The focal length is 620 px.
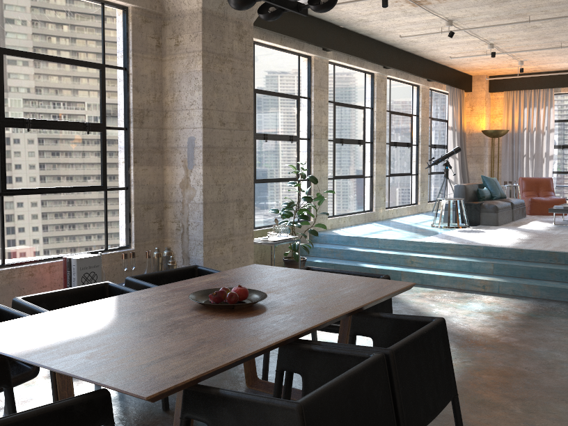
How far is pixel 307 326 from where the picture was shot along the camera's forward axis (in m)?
2.97

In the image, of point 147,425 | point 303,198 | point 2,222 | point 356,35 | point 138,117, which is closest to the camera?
point 147,425

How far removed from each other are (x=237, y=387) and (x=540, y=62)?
11.8 metres

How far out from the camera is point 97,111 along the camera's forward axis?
19.9ft

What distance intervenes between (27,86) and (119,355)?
3.73 m

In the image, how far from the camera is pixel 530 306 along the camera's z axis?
672cm

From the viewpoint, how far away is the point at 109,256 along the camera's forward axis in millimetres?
6207

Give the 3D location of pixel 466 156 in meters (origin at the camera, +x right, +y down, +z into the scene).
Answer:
(4.40, -1.36, 15.11)

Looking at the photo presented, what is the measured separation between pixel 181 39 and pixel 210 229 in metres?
2.06

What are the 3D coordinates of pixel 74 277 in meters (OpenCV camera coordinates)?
(-1.81, 0.56, 5.28)

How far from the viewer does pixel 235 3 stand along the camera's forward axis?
12.2ft

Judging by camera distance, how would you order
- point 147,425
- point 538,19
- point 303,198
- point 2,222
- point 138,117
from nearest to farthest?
1. point 147,425
2. point 2,222
3. point 138,117
4. point 303,198
5. point 538,19

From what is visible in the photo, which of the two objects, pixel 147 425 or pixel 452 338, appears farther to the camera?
pixel 452 338

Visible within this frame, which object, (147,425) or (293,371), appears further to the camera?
(147,425)

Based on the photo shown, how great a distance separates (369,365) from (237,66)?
16.4 feet

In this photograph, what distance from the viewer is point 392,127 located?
12.1m

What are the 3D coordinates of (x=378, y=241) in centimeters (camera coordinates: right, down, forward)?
(134, 41, 888)

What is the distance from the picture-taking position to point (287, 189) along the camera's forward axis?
9071mm

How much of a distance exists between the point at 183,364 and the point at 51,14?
14.3ft

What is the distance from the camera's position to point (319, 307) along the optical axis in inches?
132

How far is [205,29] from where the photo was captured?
6.40m

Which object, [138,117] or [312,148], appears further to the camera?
[312,148]

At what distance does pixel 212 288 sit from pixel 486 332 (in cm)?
314
